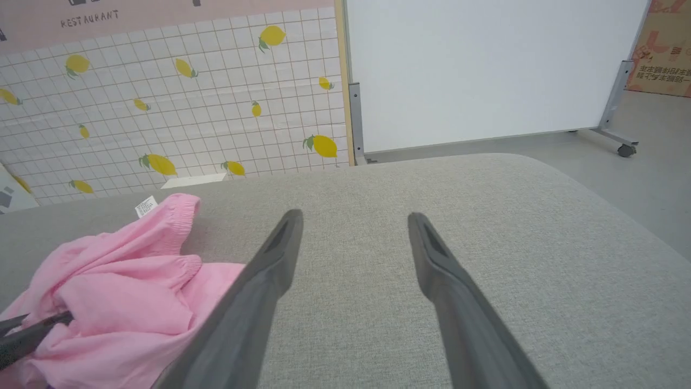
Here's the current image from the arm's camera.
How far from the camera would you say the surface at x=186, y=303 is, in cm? Roughly 22.5 cm from the viewpoint.
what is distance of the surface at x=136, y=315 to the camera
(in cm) 19.7 cm from the camera.
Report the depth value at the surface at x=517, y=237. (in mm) Estimated at 272 mm.
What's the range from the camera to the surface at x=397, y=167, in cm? Looks like 41.5 cm.
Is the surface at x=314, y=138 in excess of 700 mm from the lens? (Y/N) Y
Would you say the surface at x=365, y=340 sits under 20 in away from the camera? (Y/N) Y
